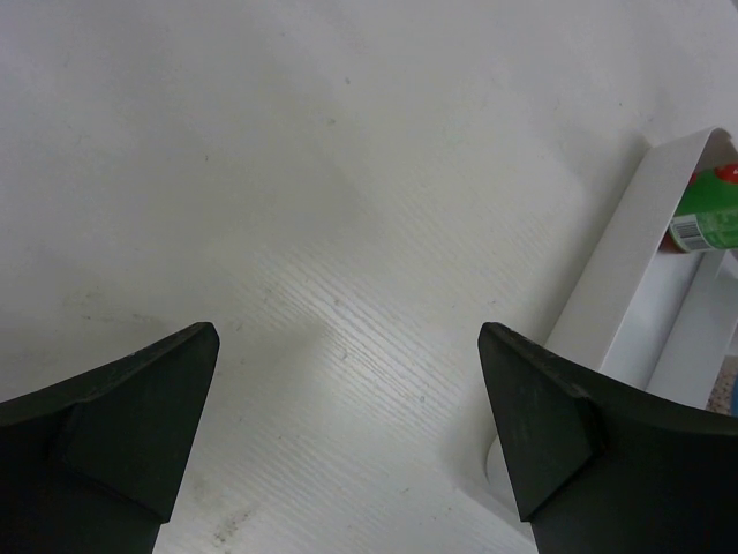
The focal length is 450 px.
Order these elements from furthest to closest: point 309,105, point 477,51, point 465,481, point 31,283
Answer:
point 477,51, point 465,481, point 309,105, point 31,283

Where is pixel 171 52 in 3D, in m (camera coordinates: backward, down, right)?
(-0.189, -0.098, -0.080)

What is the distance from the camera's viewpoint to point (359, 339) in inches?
8.53

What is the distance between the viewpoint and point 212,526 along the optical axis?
0.604 ft

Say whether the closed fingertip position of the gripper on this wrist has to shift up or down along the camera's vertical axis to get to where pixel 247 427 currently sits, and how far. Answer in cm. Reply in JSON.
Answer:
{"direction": "down", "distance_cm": 4.5}

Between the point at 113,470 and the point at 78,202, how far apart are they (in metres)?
0.122

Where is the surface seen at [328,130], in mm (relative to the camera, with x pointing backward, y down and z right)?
(-217, -74, -16)

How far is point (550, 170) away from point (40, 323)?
276 mm

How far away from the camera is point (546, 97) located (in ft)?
0.922

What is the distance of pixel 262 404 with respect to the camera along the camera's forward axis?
0.196m

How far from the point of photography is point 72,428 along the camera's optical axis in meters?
0.077

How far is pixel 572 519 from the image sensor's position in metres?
0.085

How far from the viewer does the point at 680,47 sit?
1.134 feet

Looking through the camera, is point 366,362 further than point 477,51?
No

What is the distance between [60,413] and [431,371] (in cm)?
18.2

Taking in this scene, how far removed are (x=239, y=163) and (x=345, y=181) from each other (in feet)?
0.167

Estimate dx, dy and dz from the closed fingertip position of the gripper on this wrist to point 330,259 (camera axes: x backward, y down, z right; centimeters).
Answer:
(-6.4, -2.8, -1.0)

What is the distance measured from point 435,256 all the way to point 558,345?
0.090 metres

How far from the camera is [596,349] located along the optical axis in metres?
0.231

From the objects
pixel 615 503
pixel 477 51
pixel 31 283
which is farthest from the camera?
pixel 477 51

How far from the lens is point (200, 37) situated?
194 millimetres

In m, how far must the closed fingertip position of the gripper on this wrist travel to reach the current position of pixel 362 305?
0.070

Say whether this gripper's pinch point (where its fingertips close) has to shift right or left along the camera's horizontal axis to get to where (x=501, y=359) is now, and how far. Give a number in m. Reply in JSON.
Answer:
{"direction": "right", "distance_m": 0.045}

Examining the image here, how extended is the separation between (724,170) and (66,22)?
1.154ft

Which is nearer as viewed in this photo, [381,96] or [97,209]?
[97,209]

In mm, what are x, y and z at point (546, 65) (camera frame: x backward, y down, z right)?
(-283, -138, 118)

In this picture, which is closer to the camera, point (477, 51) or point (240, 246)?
point (240, 246)
